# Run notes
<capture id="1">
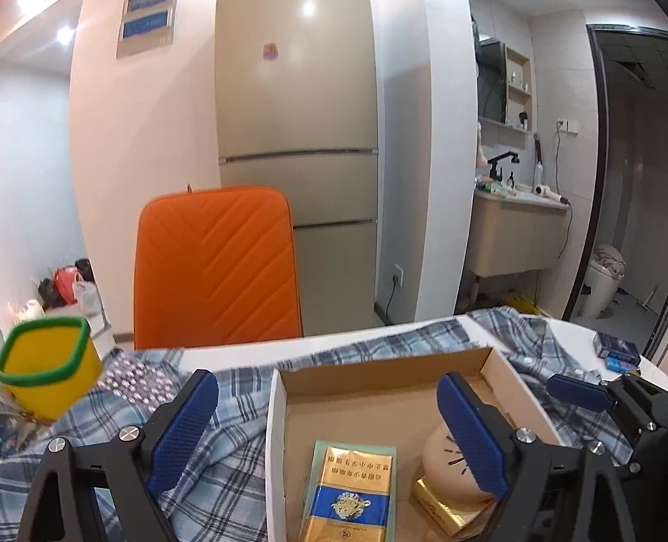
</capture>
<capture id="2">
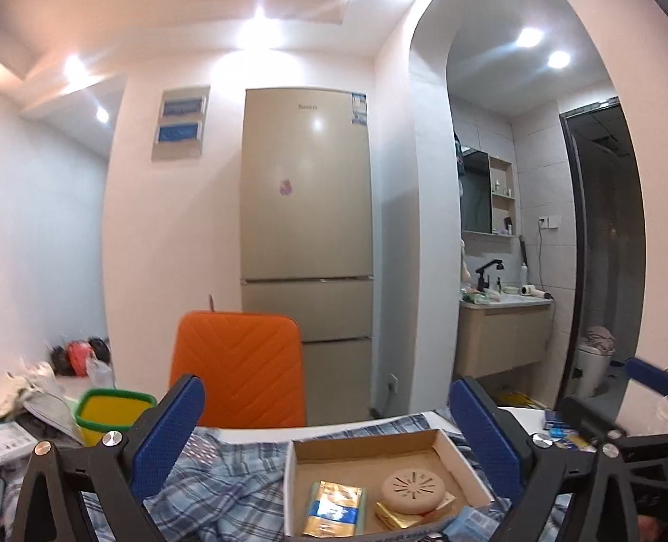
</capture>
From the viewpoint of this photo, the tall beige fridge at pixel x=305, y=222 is one hundred nine centimetres away.
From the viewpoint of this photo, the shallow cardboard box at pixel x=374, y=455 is thirty-eight centimetres away.
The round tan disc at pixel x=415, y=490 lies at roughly twenty-seven centimetres from the camera.
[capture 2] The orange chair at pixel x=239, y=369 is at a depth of sixty-six centimetres.
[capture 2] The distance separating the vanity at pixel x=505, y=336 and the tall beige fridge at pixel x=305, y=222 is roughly one hundred twenty-four centimetres.
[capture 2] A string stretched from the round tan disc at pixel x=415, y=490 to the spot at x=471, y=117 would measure two hundred thirty-three centimetres.
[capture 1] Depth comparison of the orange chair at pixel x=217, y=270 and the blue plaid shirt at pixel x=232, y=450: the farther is the orange chair.
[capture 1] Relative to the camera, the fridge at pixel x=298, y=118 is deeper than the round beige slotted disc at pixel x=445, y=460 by sixty-four centimetres.
